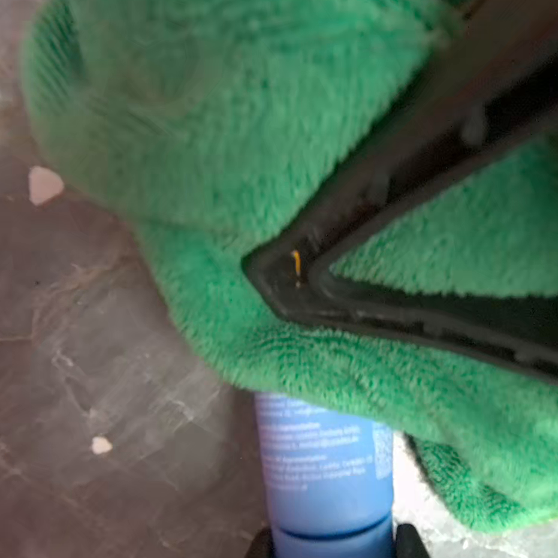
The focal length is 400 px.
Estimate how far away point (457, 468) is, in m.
0.105
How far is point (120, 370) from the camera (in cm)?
10.4
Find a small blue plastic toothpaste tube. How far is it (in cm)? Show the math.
Position in the image: (328, 453)
Endpoints: (270, 522), (392, 521)
Size in pixels = √((392 - 270)² + (522 - 521)²) = 122 px
Real size ≈ 2.6 cm
Depth = focal length × real size / size in pixels = 400 × 2.6 / 122 = 8.5 cm
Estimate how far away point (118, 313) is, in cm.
10.4
